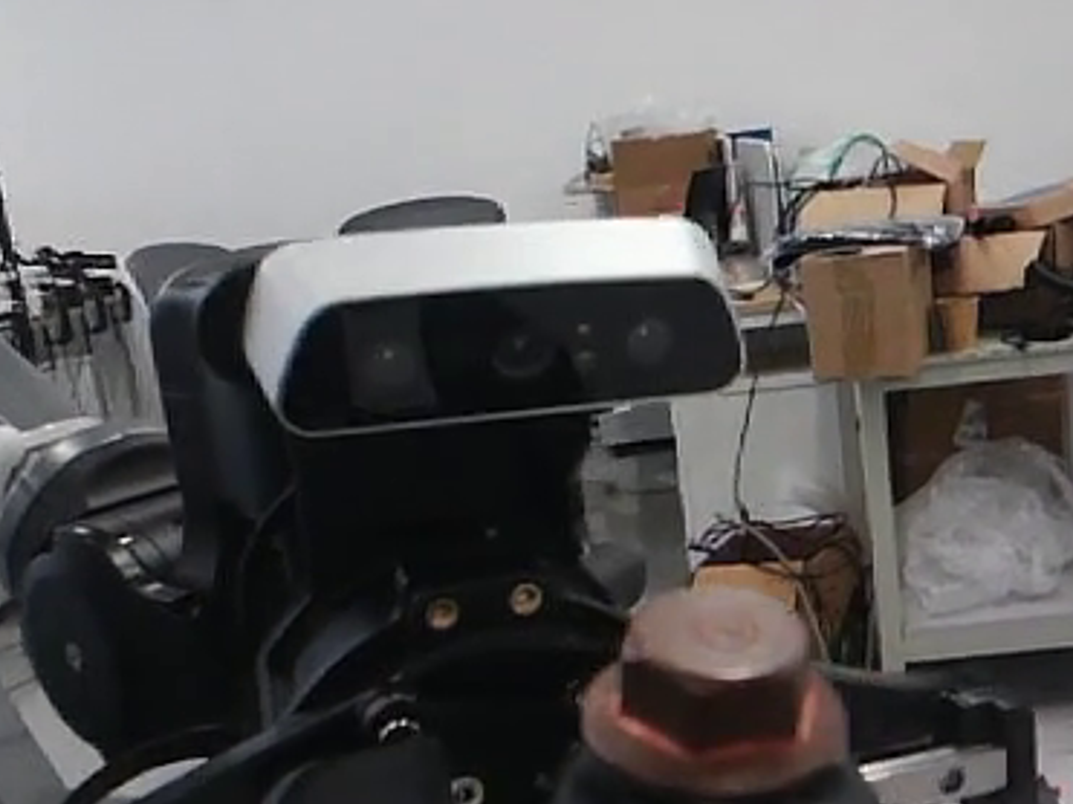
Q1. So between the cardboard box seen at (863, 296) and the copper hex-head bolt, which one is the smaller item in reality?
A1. The copper hex-head bolt

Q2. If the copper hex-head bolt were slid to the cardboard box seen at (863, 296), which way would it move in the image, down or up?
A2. Up

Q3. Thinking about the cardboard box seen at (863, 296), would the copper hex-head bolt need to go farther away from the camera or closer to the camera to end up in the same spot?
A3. Farther

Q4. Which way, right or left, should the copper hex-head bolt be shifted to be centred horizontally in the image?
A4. Left

